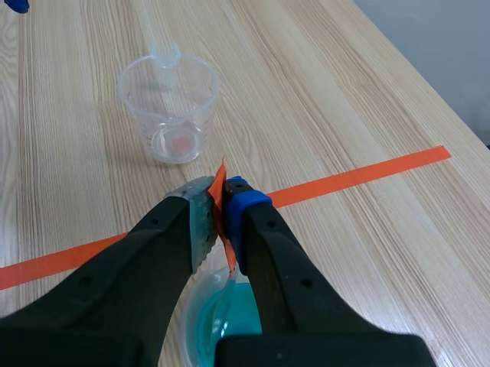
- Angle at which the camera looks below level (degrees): 60°
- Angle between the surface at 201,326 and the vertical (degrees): 71°
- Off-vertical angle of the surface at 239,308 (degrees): 76°
